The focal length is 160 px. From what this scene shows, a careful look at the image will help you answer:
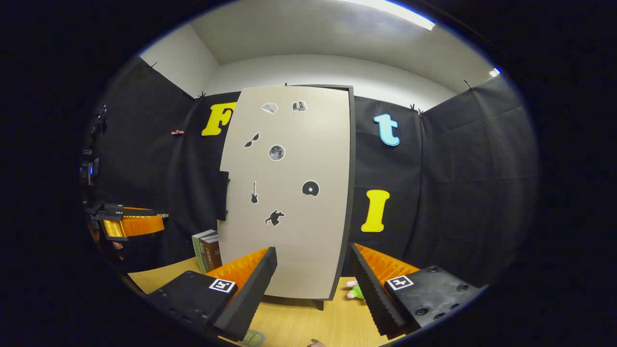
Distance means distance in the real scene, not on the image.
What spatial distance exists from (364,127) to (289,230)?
846 millimetres

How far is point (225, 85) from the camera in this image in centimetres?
103.3

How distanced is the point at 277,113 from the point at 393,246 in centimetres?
106.6

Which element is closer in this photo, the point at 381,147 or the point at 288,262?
the point at 288,262

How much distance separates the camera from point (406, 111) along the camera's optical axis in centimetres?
93.7

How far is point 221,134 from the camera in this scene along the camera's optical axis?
0.916 m

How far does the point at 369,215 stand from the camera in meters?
0.855

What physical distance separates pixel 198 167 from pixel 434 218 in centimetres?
157.8

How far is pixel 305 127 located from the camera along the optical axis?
39.2 centimetres

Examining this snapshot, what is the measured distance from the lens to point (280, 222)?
1.187ft

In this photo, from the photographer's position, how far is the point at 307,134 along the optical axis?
38.9cm

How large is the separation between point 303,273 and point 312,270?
1.05 inches

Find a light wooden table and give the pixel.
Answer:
[299,327]

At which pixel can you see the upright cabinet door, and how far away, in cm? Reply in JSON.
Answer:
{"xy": [294, 193], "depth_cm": 36.9}

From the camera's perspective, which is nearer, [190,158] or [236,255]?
[236,255]

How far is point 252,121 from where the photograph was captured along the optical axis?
0.407 m

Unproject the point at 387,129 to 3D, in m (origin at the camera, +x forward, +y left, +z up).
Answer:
(0.895, -0.518, 0.357)

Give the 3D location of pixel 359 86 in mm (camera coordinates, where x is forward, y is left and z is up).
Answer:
(987, -396, 815)

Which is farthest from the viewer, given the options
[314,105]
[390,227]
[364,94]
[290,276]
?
[364,94]
